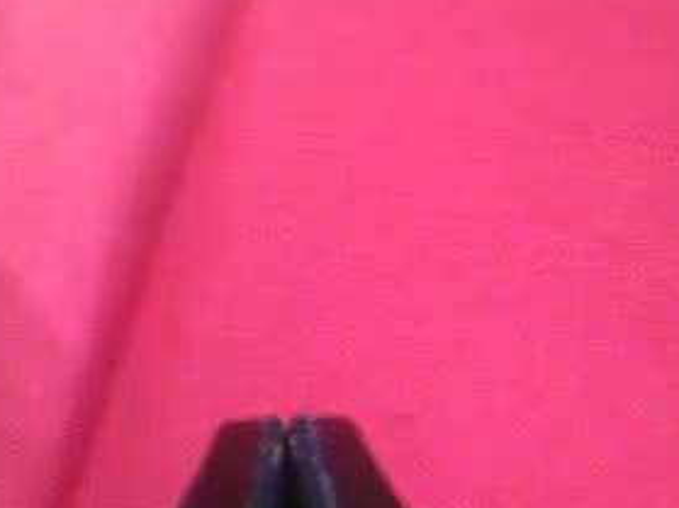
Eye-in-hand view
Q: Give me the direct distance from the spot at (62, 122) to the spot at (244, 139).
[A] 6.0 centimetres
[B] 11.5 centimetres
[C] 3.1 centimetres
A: C
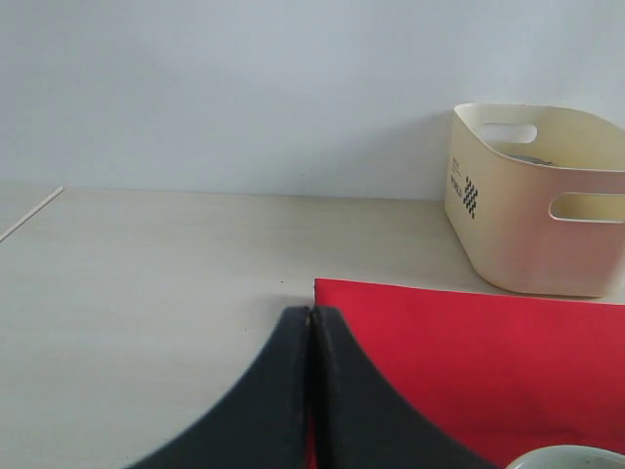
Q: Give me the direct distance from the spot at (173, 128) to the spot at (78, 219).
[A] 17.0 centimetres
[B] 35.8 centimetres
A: A
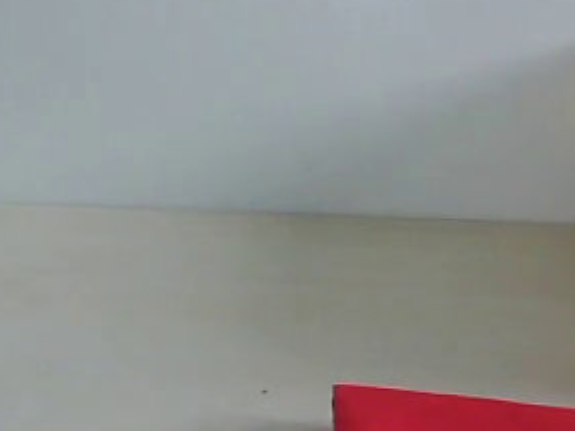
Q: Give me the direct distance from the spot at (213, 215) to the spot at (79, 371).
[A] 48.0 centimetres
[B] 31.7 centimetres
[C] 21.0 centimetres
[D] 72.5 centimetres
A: C
